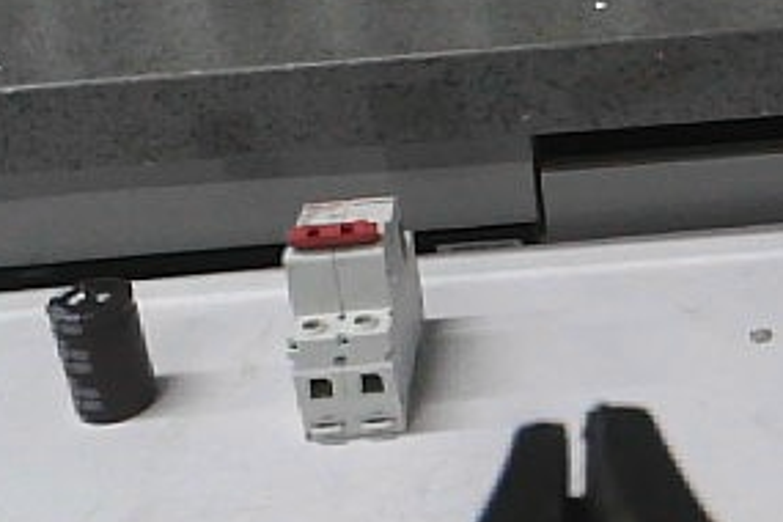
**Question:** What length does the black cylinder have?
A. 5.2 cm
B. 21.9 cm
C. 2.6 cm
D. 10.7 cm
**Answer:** A

